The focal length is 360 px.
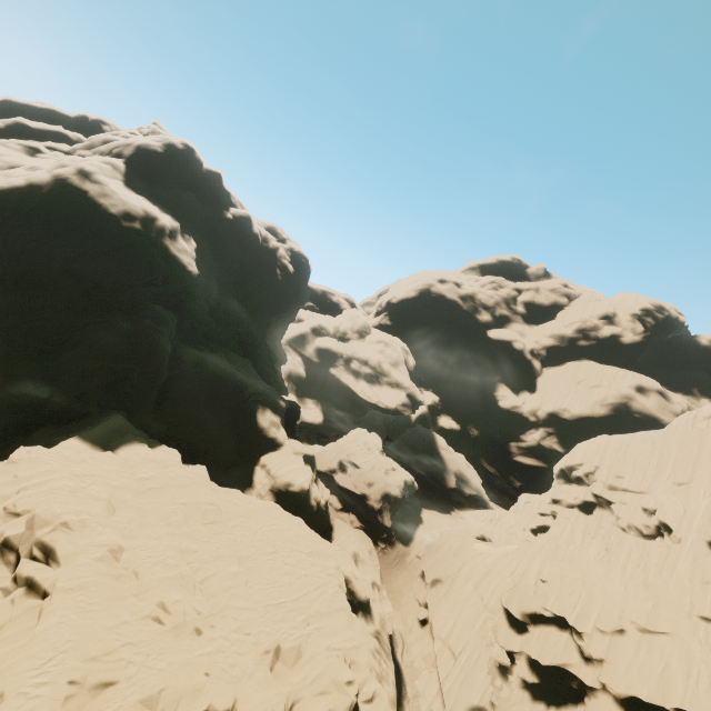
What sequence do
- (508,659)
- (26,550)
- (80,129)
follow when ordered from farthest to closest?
(80,129) > (508,659) > (26,550)

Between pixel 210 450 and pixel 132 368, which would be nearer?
pixel 132 368

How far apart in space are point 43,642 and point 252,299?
146ft

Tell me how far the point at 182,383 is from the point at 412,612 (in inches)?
1397

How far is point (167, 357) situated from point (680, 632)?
4935 centimetres

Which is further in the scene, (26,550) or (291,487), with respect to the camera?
(291,487)

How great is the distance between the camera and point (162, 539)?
65.4 ft

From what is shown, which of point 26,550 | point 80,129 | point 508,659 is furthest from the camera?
point 80,129

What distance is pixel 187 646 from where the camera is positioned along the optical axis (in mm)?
15570

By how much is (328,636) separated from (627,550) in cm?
3558

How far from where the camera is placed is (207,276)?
145 ft

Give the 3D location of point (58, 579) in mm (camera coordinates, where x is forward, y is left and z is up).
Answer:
(14539, 12154, -9155)

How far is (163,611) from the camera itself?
53.4ft

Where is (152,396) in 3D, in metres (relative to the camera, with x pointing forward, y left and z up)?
(33.59, 19.16, -3.83)

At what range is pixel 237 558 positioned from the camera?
23016 mm

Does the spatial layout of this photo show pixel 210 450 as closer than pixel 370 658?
No

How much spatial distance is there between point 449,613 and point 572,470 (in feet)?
97.5

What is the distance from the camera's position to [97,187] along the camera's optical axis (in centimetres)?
3278

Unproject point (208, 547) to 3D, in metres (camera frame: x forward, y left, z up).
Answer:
(22.06, 9.14, -11.89)

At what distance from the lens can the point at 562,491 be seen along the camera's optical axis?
54031 mm

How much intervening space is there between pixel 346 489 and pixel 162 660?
40366 millimetres

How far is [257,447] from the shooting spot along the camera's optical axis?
131 ft

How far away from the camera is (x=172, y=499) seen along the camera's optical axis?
2375 centimetres
